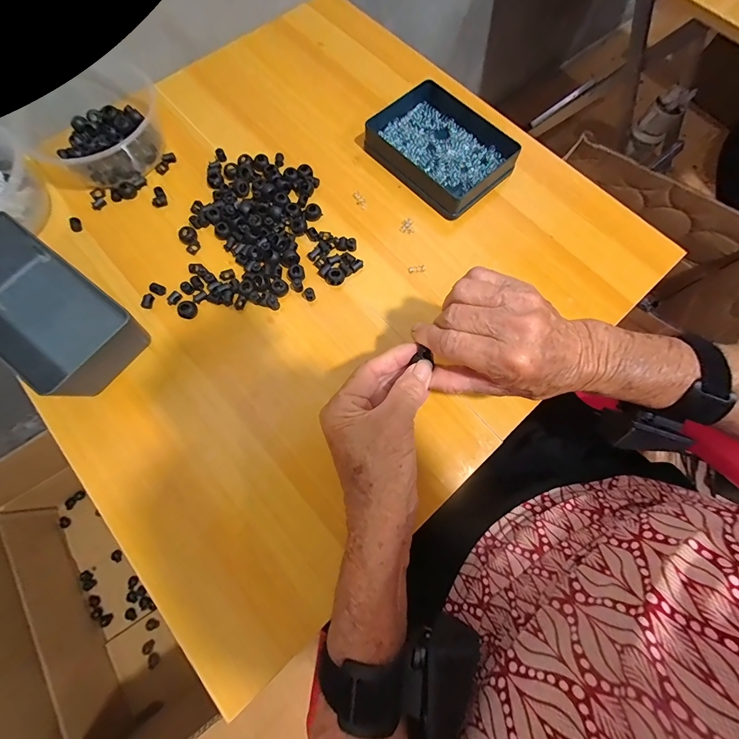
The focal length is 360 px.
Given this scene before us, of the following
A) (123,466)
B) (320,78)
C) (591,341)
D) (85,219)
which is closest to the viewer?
(591,341)

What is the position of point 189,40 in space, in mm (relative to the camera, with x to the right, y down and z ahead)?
(-233, -428, 442)

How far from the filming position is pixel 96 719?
2.016 feet

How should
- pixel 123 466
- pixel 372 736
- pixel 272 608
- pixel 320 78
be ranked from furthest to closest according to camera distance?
pixel 320 78, pixel 123 466, pixel 272 608, pixel 372 736

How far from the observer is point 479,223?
0.384m

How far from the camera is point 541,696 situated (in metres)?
0.212

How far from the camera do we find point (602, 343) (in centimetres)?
25.7

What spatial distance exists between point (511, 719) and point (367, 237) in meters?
0.393

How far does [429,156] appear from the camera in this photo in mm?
402

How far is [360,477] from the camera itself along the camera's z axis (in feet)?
0.741

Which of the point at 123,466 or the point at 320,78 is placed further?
the point at 320,78

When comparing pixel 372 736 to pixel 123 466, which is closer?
pixel 372 736

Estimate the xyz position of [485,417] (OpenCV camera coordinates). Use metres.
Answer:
(0.107, 0.043, 0.328)

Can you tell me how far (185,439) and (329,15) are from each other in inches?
23.55

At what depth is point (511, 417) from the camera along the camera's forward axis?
1.068ft

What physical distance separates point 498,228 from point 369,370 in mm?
242

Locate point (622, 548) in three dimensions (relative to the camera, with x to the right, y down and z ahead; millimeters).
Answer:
(176, 123, 252)

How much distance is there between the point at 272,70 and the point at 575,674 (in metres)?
0.667

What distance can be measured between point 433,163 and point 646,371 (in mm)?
305

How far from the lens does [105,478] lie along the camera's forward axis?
31.3 centimetres

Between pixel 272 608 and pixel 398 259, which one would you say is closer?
pixel 272 608

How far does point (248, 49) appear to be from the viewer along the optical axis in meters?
0.463

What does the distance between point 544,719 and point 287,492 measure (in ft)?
0.707
